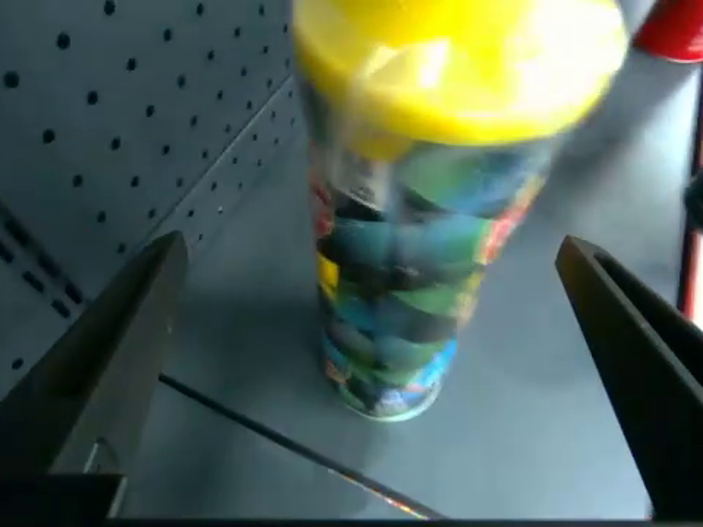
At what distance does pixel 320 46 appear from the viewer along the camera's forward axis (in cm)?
9.9

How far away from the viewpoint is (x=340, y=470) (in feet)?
0.797

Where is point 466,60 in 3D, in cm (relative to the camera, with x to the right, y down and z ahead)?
(2.2, -3.9, 9.6)

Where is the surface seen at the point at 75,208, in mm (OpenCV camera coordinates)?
(-123, -24, 213)

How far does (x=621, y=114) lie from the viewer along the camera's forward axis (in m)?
0.402

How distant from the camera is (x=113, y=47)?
0.204 metres

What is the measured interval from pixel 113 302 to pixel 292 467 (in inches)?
7.04

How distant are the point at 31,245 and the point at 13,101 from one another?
0.060 m

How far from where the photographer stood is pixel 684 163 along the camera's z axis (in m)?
0.369

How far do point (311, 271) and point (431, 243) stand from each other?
0.184 m

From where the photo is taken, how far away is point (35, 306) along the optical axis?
0.703 ft

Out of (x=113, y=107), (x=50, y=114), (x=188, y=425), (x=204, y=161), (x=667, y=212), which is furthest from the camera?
(x=667, y=212)

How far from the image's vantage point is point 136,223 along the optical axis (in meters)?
0.250

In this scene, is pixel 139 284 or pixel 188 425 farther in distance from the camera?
pixel 188 425

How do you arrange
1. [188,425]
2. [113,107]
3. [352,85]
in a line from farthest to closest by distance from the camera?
[188,425], [113,107], [352,85]

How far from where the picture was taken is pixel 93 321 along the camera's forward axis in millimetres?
89

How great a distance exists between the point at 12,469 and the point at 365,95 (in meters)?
0.085

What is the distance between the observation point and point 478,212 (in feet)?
0.403

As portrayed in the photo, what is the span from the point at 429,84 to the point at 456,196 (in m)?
0.030

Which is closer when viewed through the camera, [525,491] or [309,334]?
[525,491]

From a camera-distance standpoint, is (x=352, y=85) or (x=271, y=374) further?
(x=271, y=374)

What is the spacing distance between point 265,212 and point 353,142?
234 millimetres

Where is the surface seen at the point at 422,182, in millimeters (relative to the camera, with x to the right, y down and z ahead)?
(16, -19, 113)
